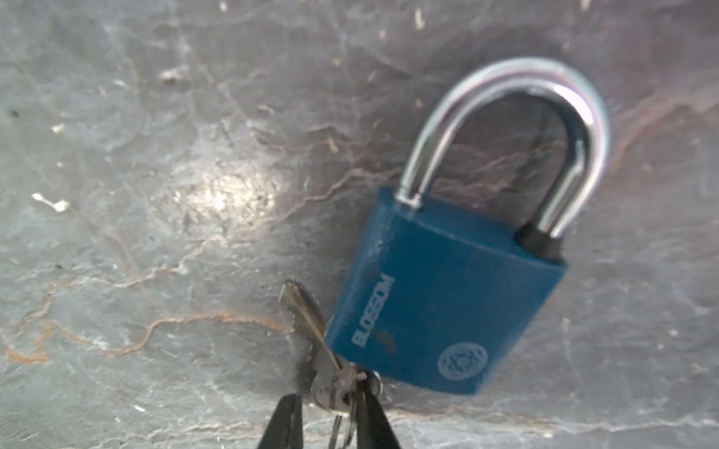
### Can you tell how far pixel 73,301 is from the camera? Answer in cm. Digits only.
9.1

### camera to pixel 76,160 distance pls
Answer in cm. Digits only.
7.3

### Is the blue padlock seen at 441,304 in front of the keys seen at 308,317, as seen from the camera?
Yes

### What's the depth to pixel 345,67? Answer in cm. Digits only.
6.4

